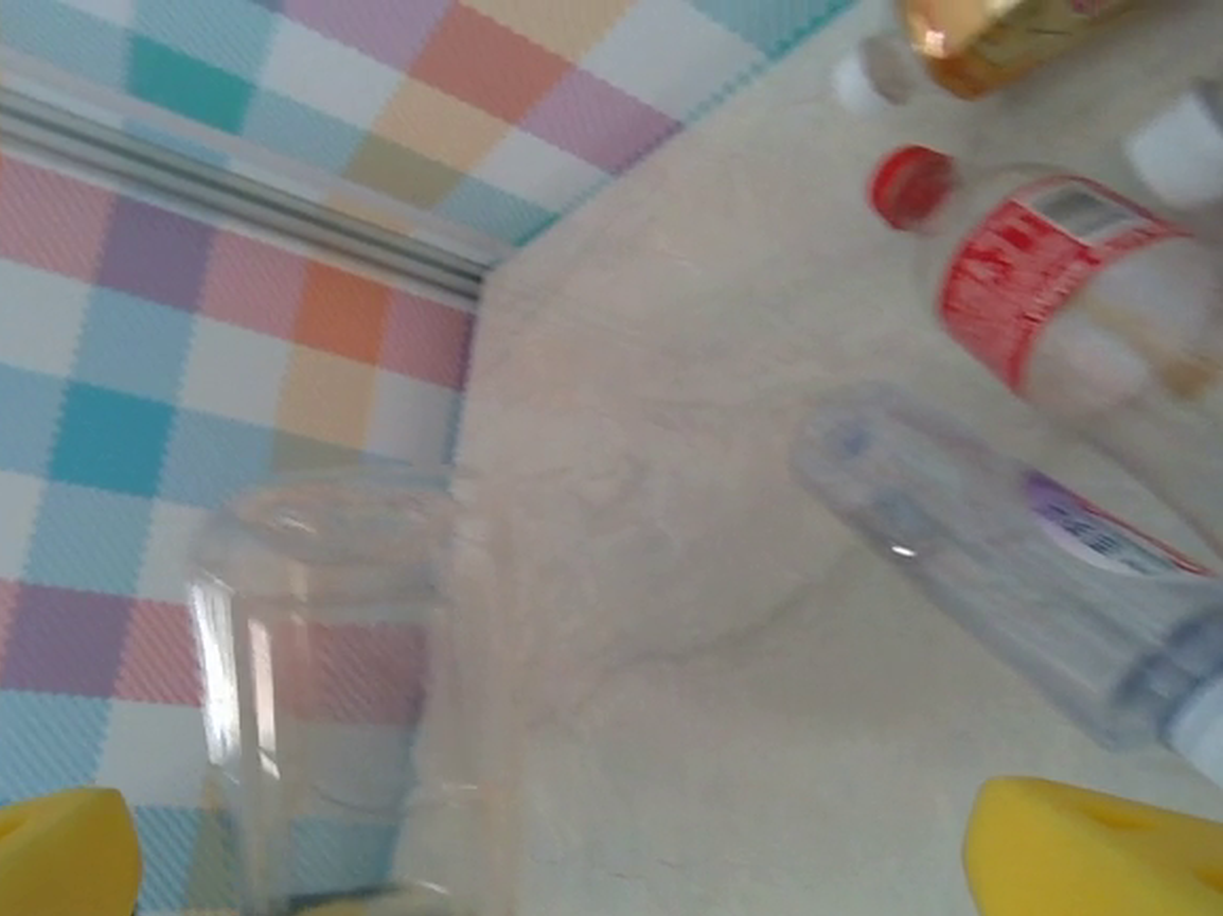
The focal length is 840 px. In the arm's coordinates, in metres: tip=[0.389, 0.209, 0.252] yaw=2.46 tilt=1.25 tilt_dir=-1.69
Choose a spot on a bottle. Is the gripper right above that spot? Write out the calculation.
Bottle: at (1084, 603)
Going straight down, the gripper lands: right of the picture
Error right in the picture ≈ -0.024 m
Error up in the picture ≈ 0.071 m
Picture right, in the arm's axes = (cos(yaw), sin(yaw)) = (cos(2.46), sin(2.46)) = (-0.777, 0.630)
Picture up, in the arm's axes = (-sin(yaw), cos(yaw)) = (-0.630, -0.777)
Move = error right × picture right + error up × picture up = -0.024 × (-0.777, 0.630) + 0.071 × (-0.630, -0.777) = (-0.026, -0.070) m
New position = tip + move = (0.389, 0.209) + (-0.026, -0.070) = (0.363, 0.139) m
Distance to move = √((-0.026)² + (-0.070)²) = 0.075 m
Lined up (within 0.02 m)? 0.075 ≥ 0.02, so no
